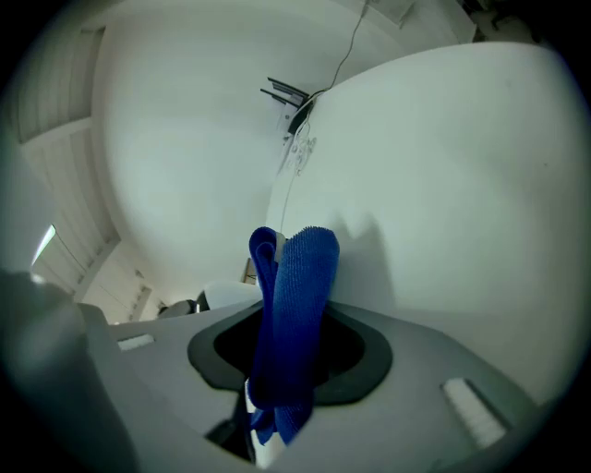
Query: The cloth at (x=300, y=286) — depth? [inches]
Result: 3.0 in
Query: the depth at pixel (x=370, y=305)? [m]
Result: 0.069 m
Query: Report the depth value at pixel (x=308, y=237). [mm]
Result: 85 mm
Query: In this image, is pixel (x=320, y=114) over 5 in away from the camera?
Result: yes
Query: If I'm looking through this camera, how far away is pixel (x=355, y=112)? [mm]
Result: 135 mm
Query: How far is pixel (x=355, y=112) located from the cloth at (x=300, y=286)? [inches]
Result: 8.1 in
